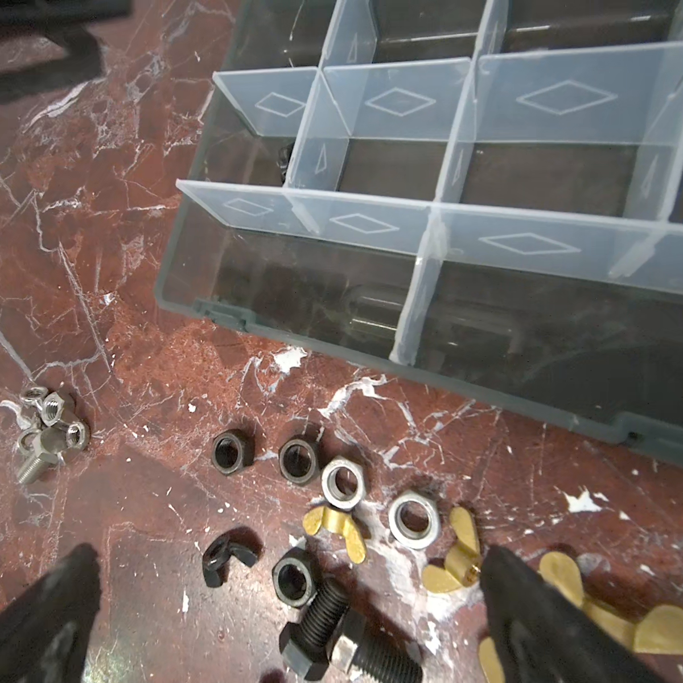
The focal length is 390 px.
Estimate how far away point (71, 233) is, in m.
0.354
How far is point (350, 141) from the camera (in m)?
0.244
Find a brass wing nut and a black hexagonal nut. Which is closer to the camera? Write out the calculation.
Brass wing nut: at (324, 518), depth ~ 20.5 cm
Black hexagonal nut: at (233, 444), depth ~ 24.7 cm
Depths: 20.5 < 24.7
Closer to the camera: brass wing nut
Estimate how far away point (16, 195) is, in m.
0.404
